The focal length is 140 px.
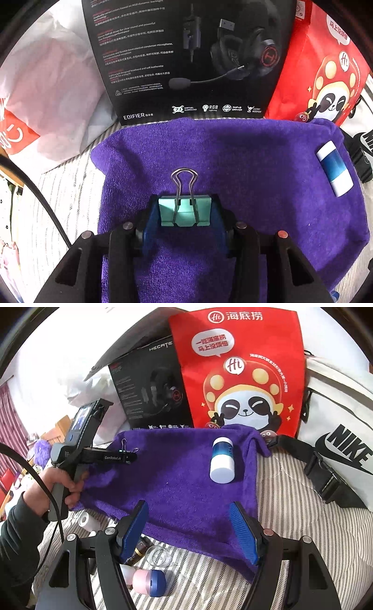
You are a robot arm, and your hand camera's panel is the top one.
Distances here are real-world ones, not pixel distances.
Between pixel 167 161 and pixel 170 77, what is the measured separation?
8.7cm

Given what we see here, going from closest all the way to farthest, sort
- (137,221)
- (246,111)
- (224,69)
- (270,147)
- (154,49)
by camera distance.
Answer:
(137,221), (154,49), (224,69), (270,147), (246,111)

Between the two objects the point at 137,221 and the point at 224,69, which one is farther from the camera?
the point at 224,69

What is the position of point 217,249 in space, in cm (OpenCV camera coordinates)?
(2.8, 7.3, 10.1)

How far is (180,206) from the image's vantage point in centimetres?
10.6

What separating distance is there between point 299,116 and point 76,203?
0.314m

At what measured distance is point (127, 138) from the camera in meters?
0.126

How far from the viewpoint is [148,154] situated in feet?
0.431

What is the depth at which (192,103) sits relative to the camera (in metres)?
0.161

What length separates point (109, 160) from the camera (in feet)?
0.364

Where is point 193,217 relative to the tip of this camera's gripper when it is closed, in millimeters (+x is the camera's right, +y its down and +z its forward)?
(7, 9, -23)

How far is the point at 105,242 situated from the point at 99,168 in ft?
0.244

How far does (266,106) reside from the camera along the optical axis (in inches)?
6.48

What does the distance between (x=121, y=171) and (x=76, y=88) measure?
0.103 m

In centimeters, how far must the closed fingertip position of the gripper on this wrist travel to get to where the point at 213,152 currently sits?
5.4

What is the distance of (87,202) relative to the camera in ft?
0.425

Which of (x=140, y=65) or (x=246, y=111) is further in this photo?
(x=246, y=111)

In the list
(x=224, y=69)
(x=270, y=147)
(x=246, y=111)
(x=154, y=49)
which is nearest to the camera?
(x=154, y=49)

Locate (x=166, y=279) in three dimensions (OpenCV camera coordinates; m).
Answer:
(-0.014, 0.097, 0.088)

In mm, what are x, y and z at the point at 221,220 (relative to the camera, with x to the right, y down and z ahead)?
(23, 36, 80)

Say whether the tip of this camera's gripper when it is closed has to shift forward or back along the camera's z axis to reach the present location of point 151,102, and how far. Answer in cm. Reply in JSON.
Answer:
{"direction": "forward", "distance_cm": 2.3}

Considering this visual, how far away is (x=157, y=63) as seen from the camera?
0.114 metres

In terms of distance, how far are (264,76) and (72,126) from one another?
0.229 m

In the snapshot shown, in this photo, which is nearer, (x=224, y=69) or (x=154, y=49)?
(x=154, y=49)

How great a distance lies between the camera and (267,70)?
118 millimetres

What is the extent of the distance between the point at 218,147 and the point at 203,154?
1.6cm

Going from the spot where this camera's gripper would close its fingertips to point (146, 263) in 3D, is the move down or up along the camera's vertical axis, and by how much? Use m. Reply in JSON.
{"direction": "down", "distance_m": 0.049}
